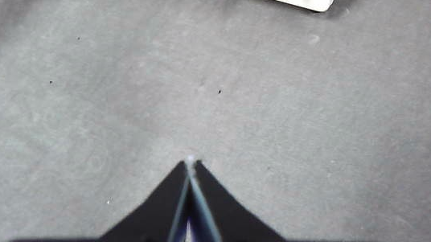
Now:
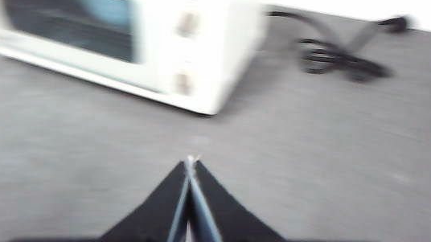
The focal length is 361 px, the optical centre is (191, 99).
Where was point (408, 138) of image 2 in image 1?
out of view
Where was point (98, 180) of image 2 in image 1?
[213, 85]
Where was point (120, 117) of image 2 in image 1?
[225, 18]
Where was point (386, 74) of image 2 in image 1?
out of view
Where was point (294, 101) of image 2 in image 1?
out of view
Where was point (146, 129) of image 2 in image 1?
[253, 30]
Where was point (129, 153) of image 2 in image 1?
[239, 56]
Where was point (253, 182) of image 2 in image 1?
[371, 85]
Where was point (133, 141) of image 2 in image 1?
[241, 43]
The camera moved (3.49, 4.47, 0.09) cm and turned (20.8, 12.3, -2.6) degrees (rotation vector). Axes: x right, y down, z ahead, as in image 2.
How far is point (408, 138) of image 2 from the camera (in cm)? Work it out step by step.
Match in image 1: out of view, so can't triangulate
Estimated depth: about 45.1 cm
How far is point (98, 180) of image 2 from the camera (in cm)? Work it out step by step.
Match in image 1: (213, 85)
Lens distortion: small
With the camera's turn undone = (213, 85) rotated by (-20.8, -12.3, 2.6) degrees = (131, 221)
Shift in y = 221 - 180 = 41 px
Pixels from centre = 221 - 99 = 122 px
Depth = (focal length * move down - pixels from centre * move ahead) / shift = (361 * 4.47 - 122 * 0.09) / 41 = (1613.67 - 10.98) / 41 = 1602.69 / 41 = 39.1 cm
